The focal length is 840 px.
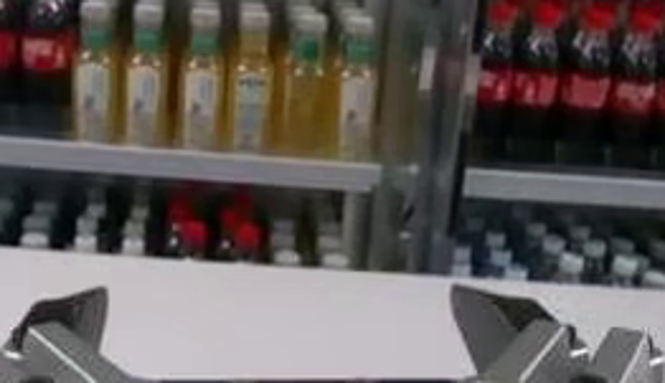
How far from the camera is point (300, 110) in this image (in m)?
1.161

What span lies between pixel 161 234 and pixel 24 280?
26.57 inches

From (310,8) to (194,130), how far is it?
239 mm

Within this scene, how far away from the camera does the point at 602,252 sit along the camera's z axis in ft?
4.381

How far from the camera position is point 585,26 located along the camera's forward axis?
121.1cm

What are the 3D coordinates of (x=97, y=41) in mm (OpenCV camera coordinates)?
(-317, -201, 1089)

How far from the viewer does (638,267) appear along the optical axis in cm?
134.4

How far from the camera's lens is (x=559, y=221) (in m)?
1.448

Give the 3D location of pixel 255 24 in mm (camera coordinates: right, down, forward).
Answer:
(-107, -228, 1121)

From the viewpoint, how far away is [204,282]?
1.963 feet

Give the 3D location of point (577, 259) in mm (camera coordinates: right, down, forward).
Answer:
(347, 95, 1272)

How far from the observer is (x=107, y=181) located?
1.358m

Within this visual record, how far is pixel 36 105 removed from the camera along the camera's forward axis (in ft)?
3.619

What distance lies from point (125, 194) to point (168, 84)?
298 mm

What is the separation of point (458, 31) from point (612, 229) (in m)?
0.614

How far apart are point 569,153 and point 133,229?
0.641 meters

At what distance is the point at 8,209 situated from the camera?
4.068ft

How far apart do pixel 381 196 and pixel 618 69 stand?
0.383 metres

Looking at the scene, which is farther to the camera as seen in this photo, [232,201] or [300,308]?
[232,201]
